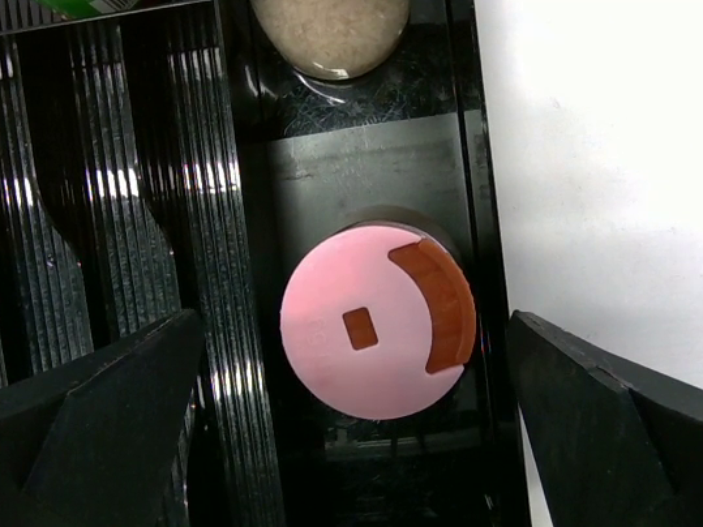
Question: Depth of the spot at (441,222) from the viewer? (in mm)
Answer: Approximately 222 mm.

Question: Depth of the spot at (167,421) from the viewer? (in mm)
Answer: Approximately 126 mm.

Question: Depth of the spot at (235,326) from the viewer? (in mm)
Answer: Approximately 230 mm.

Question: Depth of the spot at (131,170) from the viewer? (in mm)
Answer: Approximately 224 mm.

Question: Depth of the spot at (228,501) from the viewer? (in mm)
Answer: Approximately 236 mm.

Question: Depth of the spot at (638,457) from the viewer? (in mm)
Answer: Approximately 80 mm.

